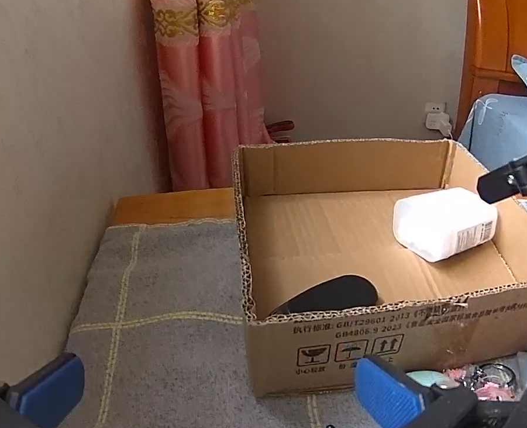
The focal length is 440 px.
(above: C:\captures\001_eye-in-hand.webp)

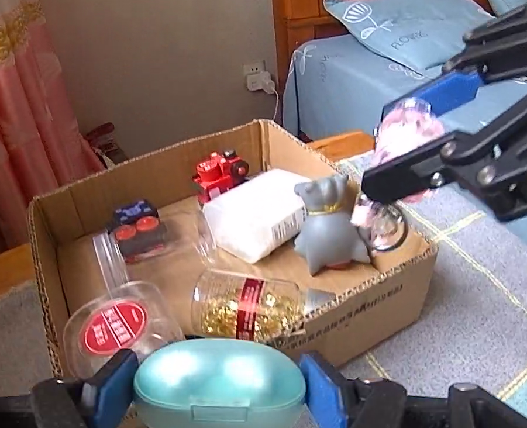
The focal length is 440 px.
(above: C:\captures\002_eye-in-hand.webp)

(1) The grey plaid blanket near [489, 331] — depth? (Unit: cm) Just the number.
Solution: 31
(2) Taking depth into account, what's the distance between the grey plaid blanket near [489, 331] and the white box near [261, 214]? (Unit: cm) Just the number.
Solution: 21
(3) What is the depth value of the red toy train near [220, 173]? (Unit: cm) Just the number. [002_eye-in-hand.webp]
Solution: 41
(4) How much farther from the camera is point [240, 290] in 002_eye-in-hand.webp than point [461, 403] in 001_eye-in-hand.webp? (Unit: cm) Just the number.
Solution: 20
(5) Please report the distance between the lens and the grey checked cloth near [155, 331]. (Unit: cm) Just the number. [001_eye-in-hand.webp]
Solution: 33
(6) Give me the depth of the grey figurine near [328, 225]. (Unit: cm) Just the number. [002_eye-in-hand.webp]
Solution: 33
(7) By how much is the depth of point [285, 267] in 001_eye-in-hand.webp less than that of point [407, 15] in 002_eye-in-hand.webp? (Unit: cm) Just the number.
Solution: 88
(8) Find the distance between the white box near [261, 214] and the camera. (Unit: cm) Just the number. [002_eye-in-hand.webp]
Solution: 35
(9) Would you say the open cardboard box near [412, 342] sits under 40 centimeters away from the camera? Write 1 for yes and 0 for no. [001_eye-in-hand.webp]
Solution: 1
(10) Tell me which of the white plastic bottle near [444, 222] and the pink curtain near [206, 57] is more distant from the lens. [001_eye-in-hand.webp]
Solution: pink curtain
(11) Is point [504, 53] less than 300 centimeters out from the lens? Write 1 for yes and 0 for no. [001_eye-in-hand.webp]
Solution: 1
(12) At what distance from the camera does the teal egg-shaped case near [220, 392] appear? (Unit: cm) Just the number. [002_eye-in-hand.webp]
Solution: 12
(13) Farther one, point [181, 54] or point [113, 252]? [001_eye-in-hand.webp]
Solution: point [181, 54]
